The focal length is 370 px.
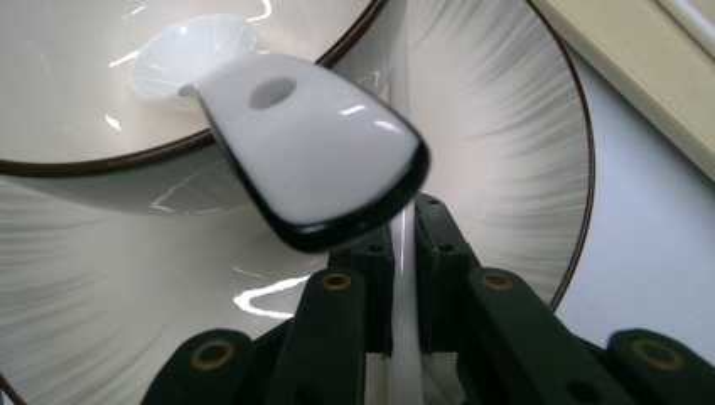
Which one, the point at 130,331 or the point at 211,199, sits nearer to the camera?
the point at 211,199

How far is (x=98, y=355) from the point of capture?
0.336 ft

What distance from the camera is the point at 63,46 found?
10.1 cm

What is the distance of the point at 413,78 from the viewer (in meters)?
0.136

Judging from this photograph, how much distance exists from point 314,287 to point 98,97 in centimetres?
9.2

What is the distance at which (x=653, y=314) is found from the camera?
0.108 m

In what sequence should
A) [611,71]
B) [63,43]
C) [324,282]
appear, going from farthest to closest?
[611,71], [63,43], [324,282]

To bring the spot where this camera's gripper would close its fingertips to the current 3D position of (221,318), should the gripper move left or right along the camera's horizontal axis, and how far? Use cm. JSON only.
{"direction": "left", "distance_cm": 5.2}

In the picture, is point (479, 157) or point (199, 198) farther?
point (479, 157)

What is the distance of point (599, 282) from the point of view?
0.112m

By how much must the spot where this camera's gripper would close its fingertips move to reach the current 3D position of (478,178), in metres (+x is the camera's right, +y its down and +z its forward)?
(0.029, -0.015, 0.005)

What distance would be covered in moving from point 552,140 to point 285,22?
0.097 meters

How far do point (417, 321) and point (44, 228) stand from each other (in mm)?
120

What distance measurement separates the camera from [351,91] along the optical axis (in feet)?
0.136

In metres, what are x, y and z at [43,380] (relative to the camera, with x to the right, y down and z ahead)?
(-0.079, 0.045, 0.092)

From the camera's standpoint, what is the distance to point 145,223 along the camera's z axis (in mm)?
126

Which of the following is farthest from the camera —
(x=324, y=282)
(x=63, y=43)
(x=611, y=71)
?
(x=611, y=71)

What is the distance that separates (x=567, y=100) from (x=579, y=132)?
1.1 centimetres

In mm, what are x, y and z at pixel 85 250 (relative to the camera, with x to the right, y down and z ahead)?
(-90, 16, 119)

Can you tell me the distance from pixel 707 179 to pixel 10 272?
0.219m

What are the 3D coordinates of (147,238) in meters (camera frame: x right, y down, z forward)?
(-0.072, 0.012, 0.124)

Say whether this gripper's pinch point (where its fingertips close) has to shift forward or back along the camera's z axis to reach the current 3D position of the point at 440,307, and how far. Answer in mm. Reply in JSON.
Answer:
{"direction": "back", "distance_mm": 37}

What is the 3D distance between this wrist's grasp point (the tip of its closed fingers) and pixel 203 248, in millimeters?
62

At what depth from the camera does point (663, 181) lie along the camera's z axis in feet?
0.398

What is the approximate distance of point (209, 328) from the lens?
0.111m

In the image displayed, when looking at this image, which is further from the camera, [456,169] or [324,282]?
[456,169]

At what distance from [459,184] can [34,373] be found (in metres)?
0.128
